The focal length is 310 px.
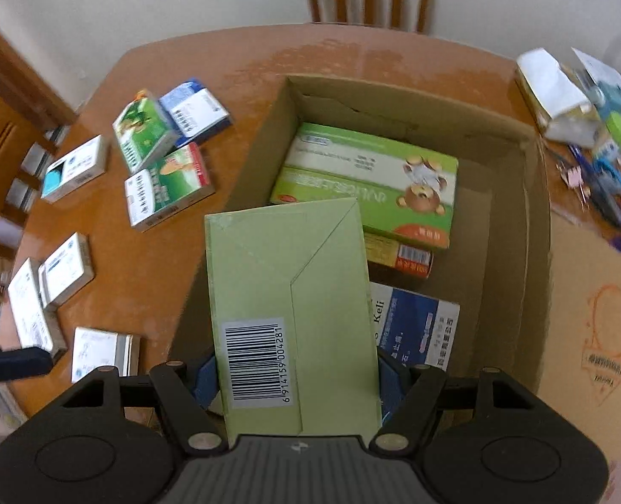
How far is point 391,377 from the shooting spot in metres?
0.100

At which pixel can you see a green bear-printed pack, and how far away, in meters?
[366,185], 0.253 meters

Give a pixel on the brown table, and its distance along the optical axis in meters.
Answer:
(140, 261), 0.308 meters

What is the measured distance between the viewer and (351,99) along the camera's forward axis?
0.243 metres

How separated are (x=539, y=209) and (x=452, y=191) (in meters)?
0.078

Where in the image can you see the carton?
(536, 240)

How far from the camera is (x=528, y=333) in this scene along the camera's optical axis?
166 mm

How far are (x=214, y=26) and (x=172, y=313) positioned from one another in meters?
1.168

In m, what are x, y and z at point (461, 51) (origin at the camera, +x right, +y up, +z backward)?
(0.234, 0.317, -0.377)

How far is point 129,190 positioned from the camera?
0.318m

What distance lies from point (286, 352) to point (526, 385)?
15.2cm

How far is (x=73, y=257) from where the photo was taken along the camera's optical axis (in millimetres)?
298

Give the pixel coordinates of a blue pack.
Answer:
(417, 325)

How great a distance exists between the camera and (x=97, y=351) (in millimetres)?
258

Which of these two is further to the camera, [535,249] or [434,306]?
[434,306]

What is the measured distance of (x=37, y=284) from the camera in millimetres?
293

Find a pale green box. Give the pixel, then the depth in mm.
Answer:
(285, 274), 112 mm

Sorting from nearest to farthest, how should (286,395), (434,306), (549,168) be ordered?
(286,395) < (434,306) < (549,168)

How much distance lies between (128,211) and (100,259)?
0.221ft

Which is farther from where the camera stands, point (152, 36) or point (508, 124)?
point (152, 36)

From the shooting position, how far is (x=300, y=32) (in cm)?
41.6

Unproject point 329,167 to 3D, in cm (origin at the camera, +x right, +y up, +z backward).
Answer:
(1.6, 7.2, -26.2)
